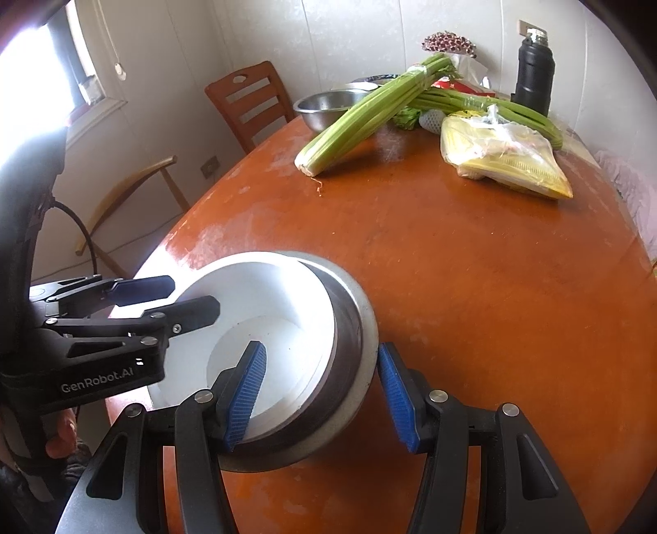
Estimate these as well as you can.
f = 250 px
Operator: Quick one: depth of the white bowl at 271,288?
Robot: 153 mm
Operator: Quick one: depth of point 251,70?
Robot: 801 mm
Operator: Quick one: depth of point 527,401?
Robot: 140 mm
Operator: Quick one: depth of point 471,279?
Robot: 213 mm
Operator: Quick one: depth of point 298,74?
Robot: 881 mm
